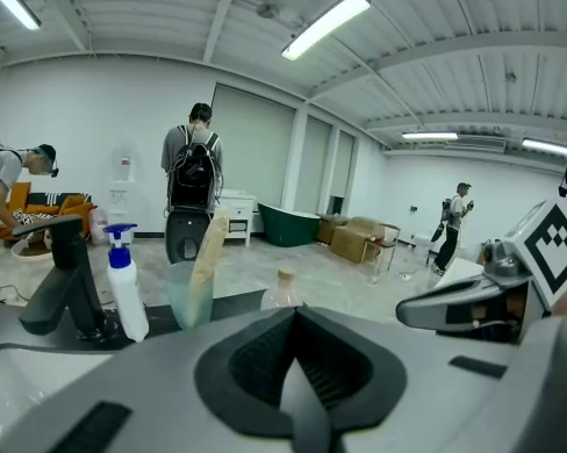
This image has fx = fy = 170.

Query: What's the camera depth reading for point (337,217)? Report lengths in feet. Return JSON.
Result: {"value_ft": 10.3}
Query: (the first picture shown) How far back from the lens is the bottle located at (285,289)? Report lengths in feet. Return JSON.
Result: {"value_ft": 0.9}
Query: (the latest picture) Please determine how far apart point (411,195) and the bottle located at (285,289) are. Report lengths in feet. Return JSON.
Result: {"value_ft": 15.6}
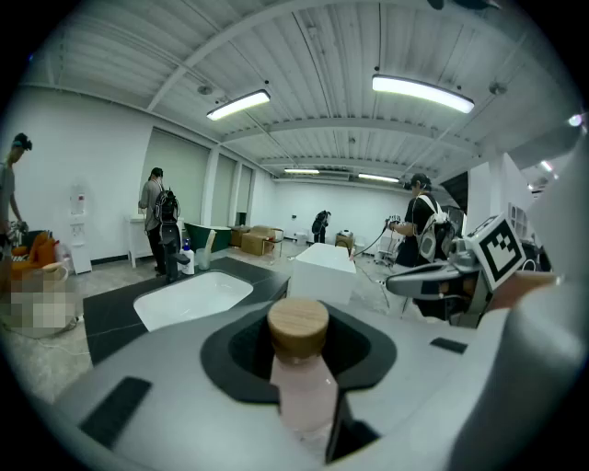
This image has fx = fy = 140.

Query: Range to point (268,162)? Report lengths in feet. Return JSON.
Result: {"value_ft": 13.2}
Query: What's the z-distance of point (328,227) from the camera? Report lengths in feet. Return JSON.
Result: {"value_ft": 15.9}
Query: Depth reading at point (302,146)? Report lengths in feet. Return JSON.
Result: {"value_ft": 9.8}
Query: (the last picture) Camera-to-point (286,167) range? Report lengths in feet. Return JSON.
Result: {"value_ft": 14.9}
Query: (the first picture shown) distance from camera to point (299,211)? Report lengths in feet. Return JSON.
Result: {"value_ft": 11.5}
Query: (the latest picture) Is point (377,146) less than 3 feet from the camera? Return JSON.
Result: {"value": false}
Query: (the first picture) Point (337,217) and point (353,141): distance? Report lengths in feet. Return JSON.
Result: {"value_ft": 6.8}
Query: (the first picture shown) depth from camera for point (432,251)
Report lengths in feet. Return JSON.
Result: {"value_ft": 10.9}
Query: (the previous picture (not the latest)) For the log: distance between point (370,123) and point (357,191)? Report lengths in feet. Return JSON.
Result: {"value_ft": 5.2}
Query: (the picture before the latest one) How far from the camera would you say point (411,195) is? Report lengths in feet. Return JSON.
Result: {"value_ft": 12.1}
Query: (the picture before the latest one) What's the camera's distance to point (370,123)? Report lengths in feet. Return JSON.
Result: {"value_ft": 10.6}
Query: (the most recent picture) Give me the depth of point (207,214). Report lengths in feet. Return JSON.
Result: {"value_ft": 10.1}
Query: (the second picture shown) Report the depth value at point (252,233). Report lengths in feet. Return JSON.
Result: {"value_ft": 11.2}
